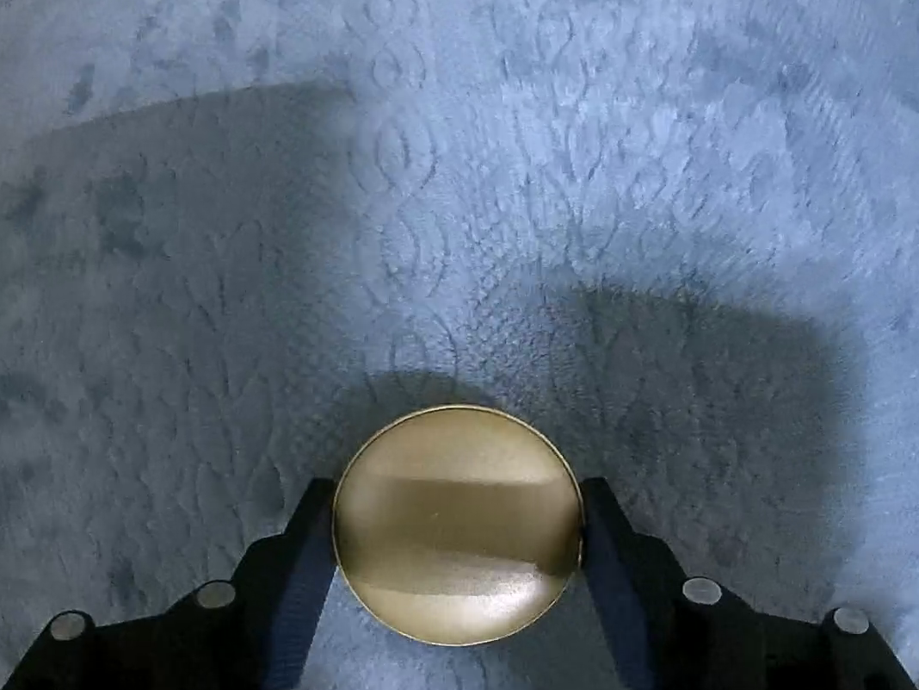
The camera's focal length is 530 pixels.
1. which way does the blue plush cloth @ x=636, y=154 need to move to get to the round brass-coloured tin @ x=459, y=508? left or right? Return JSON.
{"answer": "left"}
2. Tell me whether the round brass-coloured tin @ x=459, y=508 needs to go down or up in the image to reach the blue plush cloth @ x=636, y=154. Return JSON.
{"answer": "up"}
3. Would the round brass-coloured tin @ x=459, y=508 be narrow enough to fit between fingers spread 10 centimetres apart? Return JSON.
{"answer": true}
